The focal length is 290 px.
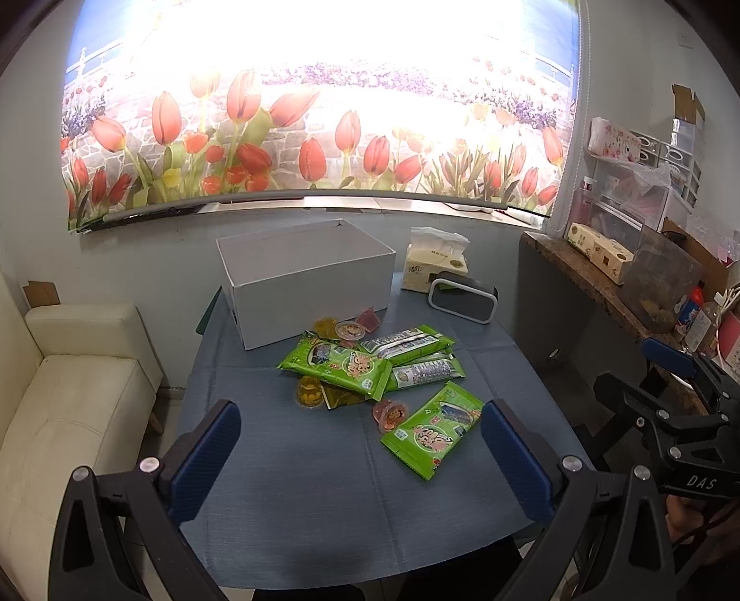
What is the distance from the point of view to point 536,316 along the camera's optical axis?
1058 mm

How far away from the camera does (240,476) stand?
26.4 centimetres

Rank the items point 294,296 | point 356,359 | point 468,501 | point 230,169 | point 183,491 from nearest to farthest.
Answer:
point 183,491, point 468,501, point 356,359, point 294,296, point 230,169

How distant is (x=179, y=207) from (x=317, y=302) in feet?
1.419

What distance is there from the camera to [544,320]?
1083 millimetres

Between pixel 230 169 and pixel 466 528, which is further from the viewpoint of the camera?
pixel 230 169

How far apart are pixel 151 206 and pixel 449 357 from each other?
28.64 inches

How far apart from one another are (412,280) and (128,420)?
876 millimetres

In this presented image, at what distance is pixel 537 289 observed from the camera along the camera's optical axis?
38.39 inches

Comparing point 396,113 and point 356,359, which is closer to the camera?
point 356,359

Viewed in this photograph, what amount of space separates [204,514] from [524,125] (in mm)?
1013

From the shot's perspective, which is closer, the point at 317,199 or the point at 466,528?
the point at 466,528

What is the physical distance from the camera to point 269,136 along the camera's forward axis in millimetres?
534

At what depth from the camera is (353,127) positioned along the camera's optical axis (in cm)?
56.2

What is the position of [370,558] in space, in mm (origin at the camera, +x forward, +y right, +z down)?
(205, 2, 255)

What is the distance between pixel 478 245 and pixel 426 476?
0.706 metres

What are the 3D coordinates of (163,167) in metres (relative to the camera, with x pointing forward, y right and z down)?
(0.497, -0.471, -0.316)

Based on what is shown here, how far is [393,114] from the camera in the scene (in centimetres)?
56.0

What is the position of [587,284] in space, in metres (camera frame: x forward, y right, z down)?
(0.571, 0.535, -0.049)

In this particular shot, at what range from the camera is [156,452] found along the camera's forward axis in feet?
2.397

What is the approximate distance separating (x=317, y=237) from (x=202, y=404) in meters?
0.425

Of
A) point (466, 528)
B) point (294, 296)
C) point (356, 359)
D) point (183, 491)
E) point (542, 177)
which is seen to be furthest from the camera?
point (542, 177)

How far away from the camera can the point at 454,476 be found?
293 millimetres
